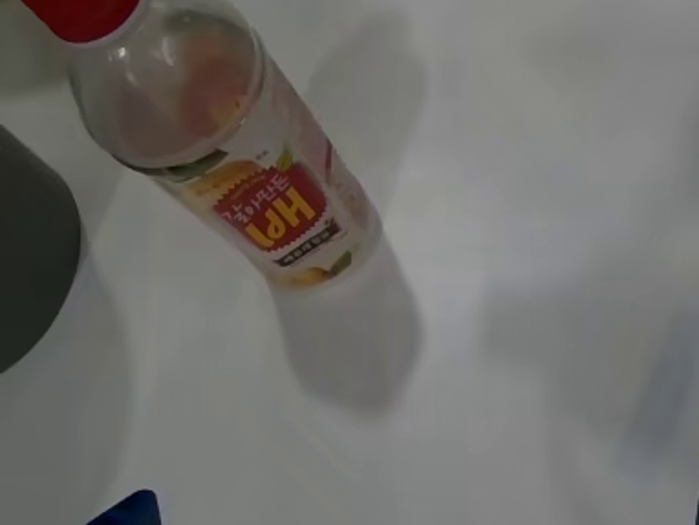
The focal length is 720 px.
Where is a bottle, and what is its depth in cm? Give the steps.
Location: (191, 94)
Endpoints: (105, 148), (258, 41)
Size in the image = √((258 − 105)² + (148 − 41)²) = 187 px
Real size ≈ 6.3 cm
Depth = focal length × real size / size in the image = 720 × 6.3 / 187 = 24.3 cm
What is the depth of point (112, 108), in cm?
22.6
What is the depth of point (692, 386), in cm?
32.0
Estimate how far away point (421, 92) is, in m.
0.396
